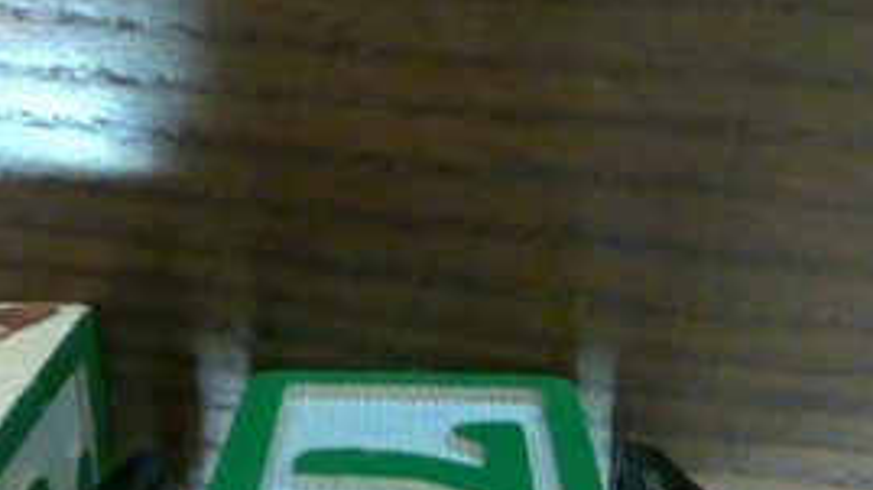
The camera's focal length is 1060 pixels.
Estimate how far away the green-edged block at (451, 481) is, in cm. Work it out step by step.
Physical size ~ 2.9 cm
Opposite edges: (212, 481), (598, 481)
Apparent size = 598 - 212 = 386 px
Distance from the camera = focal length * physical size / apparent size = 1060 * 2.9 / 386 = 8.0 cm
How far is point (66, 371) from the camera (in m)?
0.089
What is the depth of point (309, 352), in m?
0.096
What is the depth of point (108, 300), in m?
0.095
